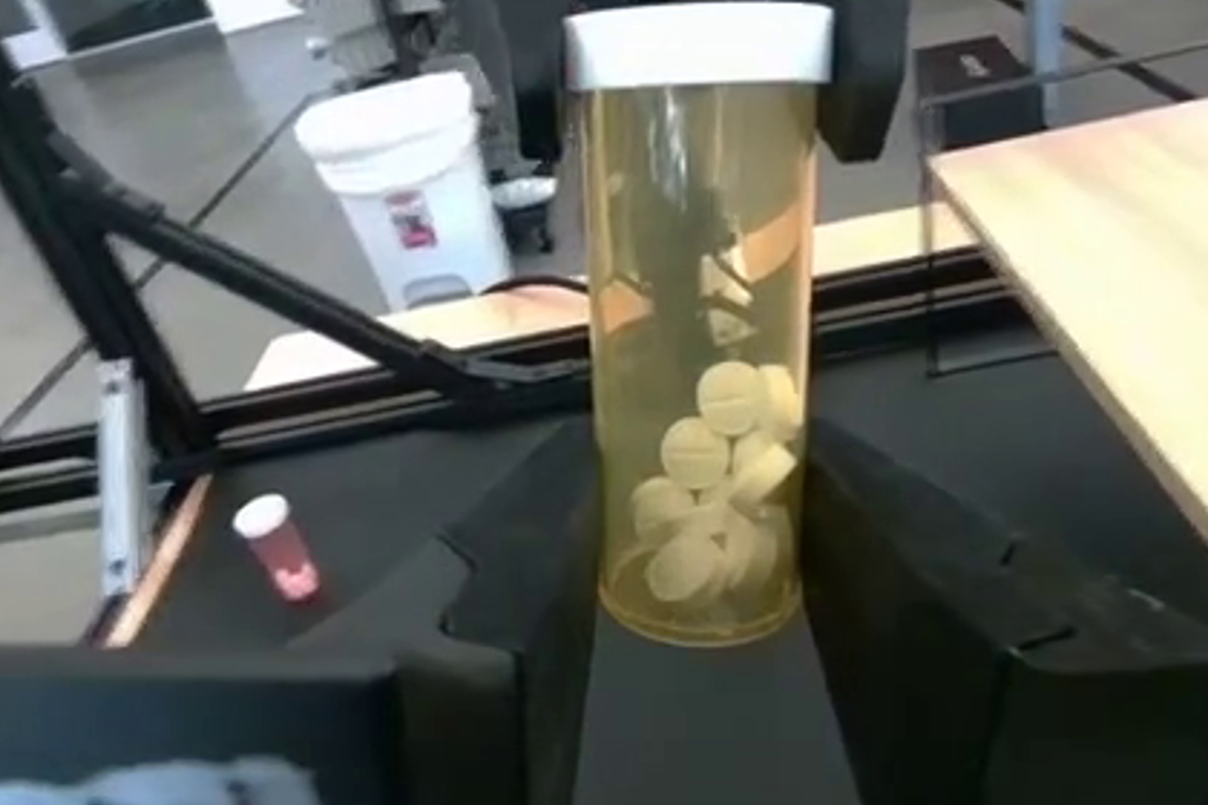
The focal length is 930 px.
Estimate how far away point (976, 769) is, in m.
0.062
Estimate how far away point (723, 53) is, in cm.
7.9
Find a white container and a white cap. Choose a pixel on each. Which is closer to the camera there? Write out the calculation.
White container: pixel (386, 136), depth ≈ 232.1 cm
White cap: pixel (683, 44), depth ≈ 7.9 cm
Depths: 7.9 < 232.1
Closer to the camera: white cap
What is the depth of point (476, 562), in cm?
6.9
